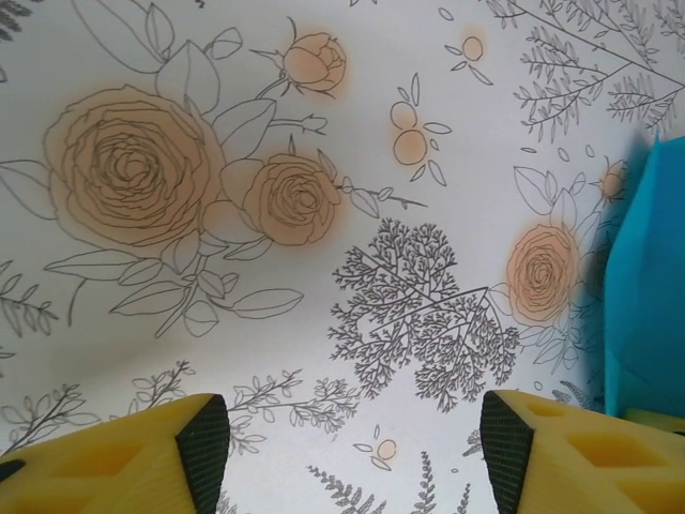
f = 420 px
How far sideways must you move the gripper to be aligned with the paper plane at pixel (648, 290)?
Answer:
right by 13.2 cm
how far is the paper plane at pixel (648, 290) in front of gripper along the direction its pointing
Answer:
9.0 cm
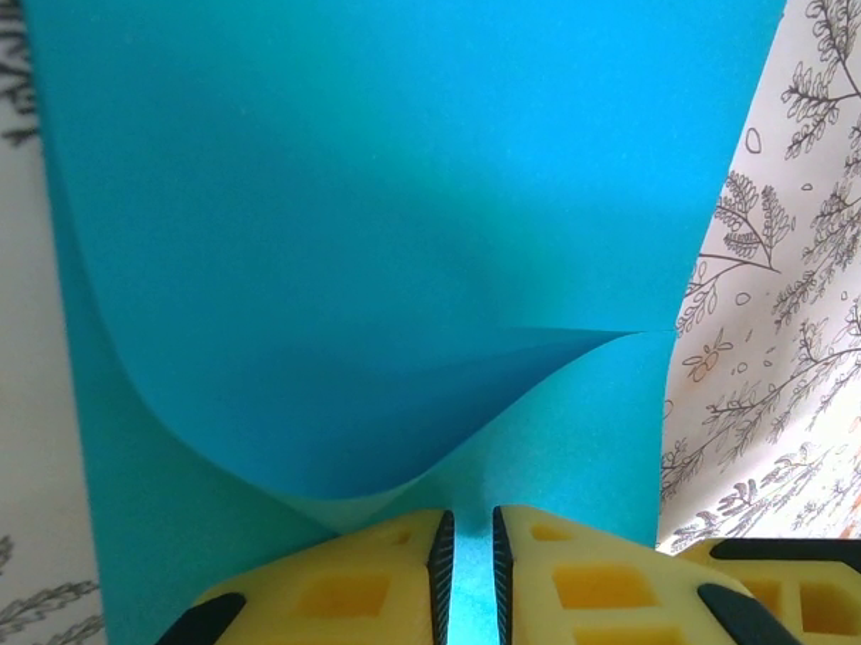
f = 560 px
How far sideways must you move the gripper to be aligned with the paper at pixel (398, 242)?
Answer:
left by 0.9 cm
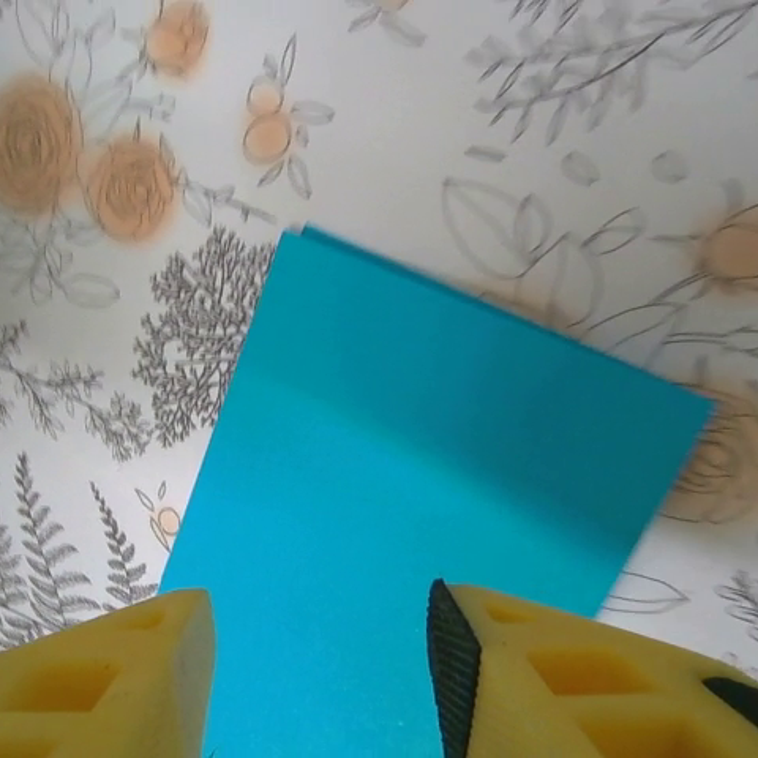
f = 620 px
How far sideways must you move the gripper to be aligned with the blue paper at pixel (439, 458)?
Answer:
right by 2.6 cm
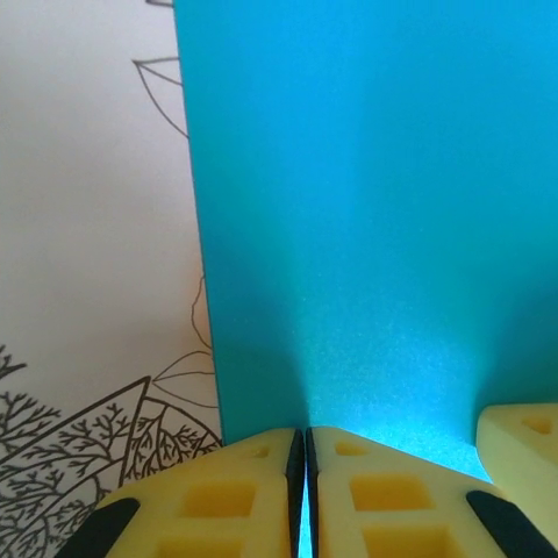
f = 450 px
How far sideways must you move the gripper to be aligned with the sheet at pixel (406, 209)?
Answer:
right by 1.8 cm
